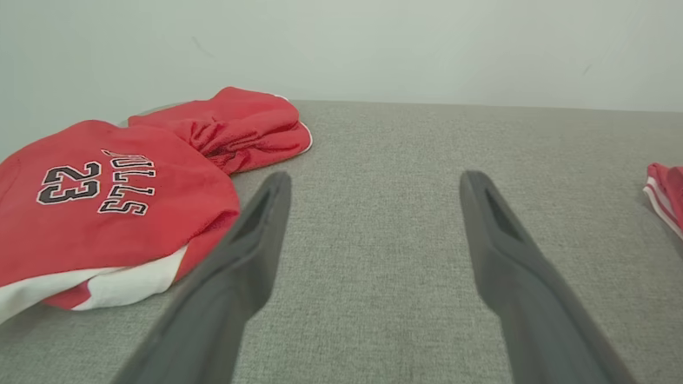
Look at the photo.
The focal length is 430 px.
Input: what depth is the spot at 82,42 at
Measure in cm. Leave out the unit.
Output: 65.5
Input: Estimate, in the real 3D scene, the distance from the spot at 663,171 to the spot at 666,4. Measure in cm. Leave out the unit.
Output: 40.2
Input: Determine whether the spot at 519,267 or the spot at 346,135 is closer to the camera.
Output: spot at 519,267
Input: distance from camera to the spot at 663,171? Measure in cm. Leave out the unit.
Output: 27.3
